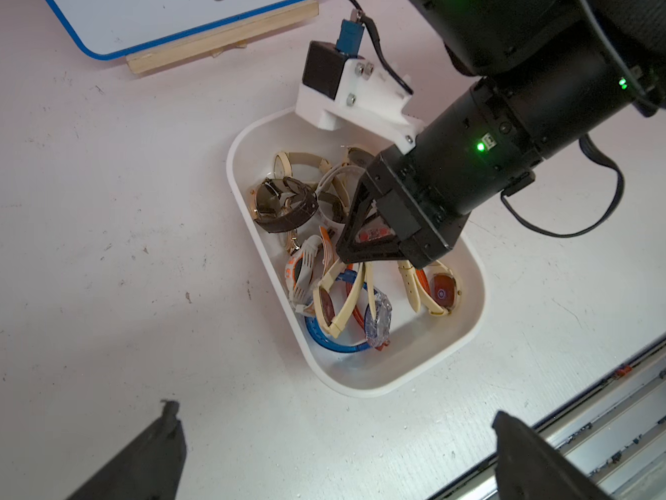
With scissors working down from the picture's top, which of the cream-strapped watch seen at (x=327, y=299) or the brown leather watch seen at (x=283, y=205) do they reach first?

the brown leather watch

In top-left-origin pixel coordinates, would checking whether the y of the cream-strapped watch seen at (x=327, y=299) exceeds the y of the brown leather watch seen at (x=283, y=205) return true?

yes

